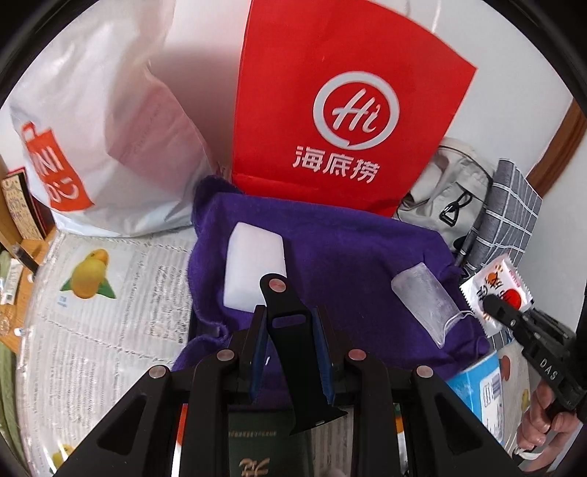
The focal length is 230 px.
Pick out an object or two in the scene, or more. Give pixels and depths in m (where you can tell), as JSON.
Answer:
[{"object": "purple towel", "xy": [349, 250], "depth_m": 0.280}, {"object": "red paper bag", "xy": [330, 103], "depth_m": 0.170}, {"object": "blue box", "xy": [477, 389]}, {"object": "white sponge block", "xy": [253, 268], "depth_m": 0.191}, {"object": "sheer mesh drawstring pouch", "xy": [427, 301]}, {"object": "packet", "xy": [496, 290]}]

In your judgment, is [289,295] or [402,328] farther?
[402,328]

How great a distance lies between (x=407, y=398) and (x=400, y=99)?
232 millimetres

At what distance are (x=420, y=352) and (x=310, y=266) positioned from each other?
169 millimetres

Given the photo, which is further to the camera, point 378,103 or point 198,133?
point 198,133

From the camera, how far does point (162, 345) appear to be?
17.4 centimetres

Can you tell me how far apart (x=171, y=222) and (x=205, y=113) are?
0.147 meters

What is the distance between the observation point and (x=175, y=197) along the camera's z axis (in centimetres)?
20.7

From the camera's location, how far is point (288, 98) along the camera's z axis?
16.8 cm

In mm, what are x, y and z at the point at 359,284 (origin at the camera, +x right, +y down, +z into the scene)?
(81, 35, 255)

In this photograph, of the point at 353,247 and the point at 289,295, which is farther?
the point at 353,247

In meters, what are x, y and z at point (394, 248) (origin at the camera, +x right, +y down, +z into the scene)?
(0.149, -0.008, 0.297)

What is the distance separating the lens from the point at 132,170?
0.451 feet

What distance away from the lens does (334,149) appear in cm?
21.3

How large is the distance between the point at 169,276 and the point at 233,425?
162 millimetres

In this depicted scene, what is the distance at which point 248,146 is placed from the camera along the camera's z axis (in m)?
0.213

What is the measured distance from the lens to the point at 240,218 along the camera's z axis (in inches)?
9.59

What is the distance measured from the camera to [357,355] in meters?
0.075
